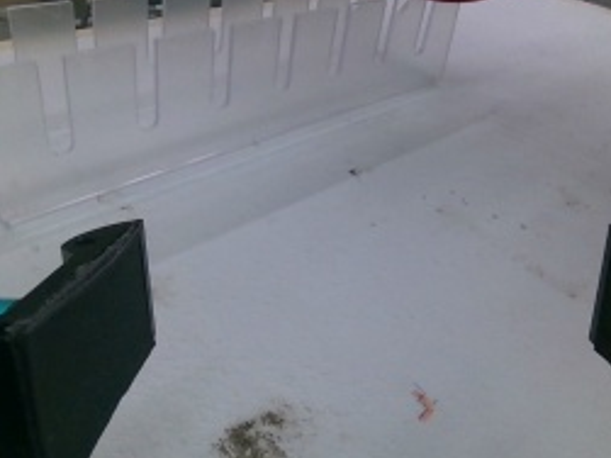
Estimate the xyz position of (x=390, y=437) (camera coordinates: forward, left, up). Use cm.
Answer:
(16.5, -2.7, -6.5)

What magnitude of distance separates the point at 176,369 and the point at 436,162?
18.7cm

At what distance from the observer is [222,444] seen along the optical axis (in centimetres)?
15.9

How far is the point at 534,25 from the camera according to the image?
1.704 ft

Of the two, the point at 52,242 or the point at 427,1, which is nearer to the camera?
the point at 52,242

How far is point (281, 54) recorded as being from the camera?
0.272m

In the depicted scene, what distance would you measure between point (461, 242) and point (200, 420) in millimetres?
140

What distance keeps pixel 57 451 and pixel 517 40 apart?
512 mm

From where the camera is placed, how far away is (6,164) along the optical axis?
0.211 metres

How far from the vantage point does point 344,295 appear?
0.691ft

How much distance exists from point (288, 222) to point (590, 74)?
0.331 meters

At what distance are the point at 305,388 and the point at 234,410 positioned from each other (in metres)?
0.024

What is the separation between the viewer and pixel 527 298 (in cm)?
21.7

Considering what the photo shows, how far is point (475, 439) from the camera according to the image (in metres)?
0.166

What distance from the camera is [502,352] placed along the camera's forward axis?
19.4 centimetres

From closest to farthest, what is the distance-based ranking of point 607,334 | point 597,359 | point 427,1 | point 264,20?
point 607,334, point 597,359, point 264,20, point 427,1

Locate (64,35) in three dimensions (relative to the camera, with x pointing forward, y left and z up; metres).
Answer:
(0.257, 0.117, 0.094)

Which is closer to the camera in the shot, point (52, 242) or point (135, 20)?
point (52, 242)

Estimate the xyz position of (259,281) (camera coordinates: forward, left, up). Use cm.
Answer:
(21.3, 1.8, -2.1)

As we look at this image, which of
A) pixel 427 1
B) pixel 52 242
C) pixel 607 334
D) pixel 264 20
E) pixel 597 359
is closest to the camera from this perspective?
pixel 607 334

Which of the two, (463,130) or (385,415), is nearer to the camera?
(385,415)

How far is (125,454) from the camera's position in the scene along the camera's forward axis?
6.07 inches

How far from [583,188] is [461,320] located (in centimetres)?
13.6
